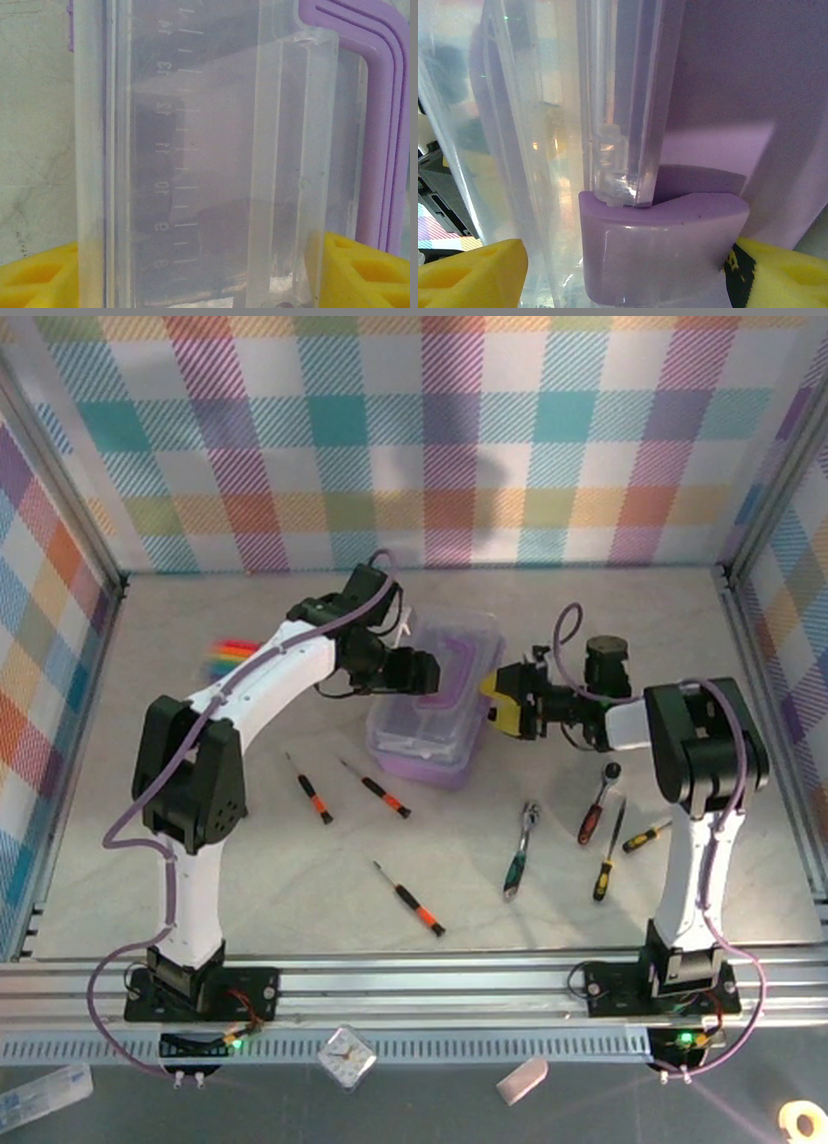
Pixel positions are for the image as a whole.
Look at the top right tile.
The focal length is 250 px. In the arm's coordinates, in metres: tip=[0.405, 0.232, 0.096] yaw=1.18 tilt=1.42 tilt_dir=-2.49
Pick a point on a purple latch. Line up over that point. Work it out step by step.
Purple latch: pixel (662, 244)
Going straight down, the gripper lands at: (808, 237)
Gap right in the picture: about 0.024 m, ignoring height (the point only appears left of the landing spot because of the viewpoint)
Gap up in the picture: about 0.008 m, ignoring height (the point only appears below the landing spot because of the viewpoint)
Picture right, in the arm's axes = (cos(yaw), sin(yaw)) = (cos(1.18), sin(1.18)) = (0.381, 0.925)
Picture up, in the arm's axes = (-sin(yaw), cos(yaw)) = (-0.925, 0.381)
Move = gap right * picture right + gap up * picture up = 0.024 * (0.381, 0.925) + 0.008 * (-0.925, 0.381) = (0.002, 0.025) m
New position = tip + move = (0.405, 0.232) + (0.002, 0.025) = (0.407, 0.257) m
Length of the move = sqrt(0.002^2 + 0.025^2) = 0.025 m
Lined up to begin with (within 0.02 m)? 0.025 >= 0.02, so no
